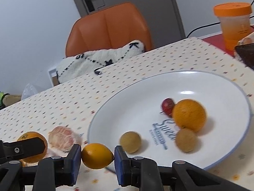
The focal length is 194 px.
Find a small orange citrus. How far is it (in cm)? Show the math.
Position in the image: (96, 156)
Opposite edges: (97, 143), (97, 169)
Span in the image = 169 - 143 = 26 px
Physical span ≈ 1.8 cm
Depth = focal length * physical span / span in the image = 194 * 1.8 / 26 = 13.4 cm
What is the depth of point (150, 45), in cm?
82.8
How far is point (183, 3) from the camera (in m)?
1.402
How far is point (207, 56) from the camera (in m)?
0.384
